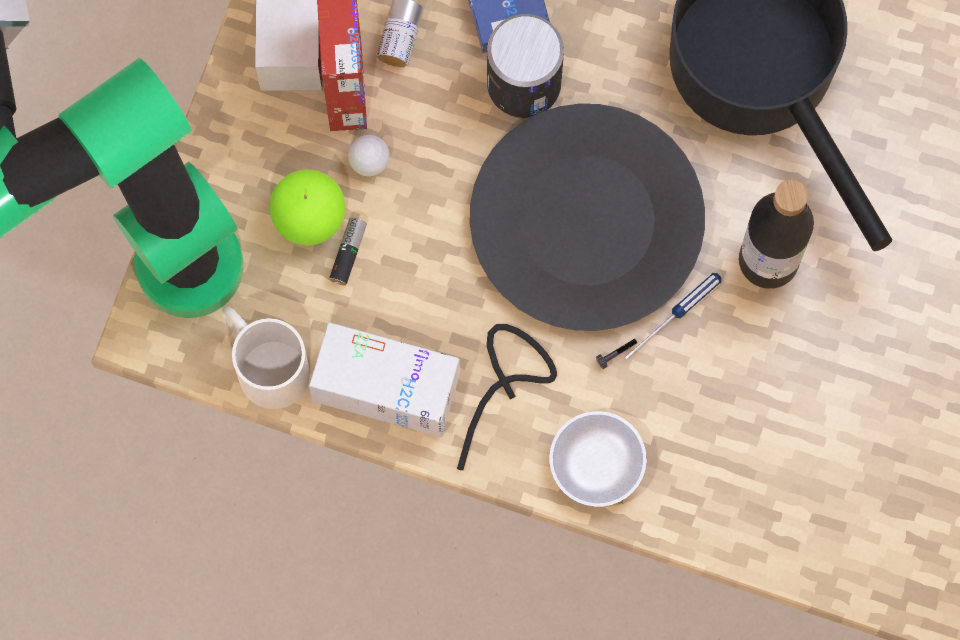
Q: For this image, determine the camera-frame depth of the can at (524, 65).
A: 3.12 meters
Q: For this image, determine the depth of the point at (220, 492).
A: 3.94 meters
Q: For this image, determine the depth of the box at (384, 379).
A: 3.09 meters
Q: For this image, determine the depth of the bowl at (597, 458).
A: 3.14 meters
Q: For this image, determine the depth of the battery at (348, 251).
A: 3.17 meters
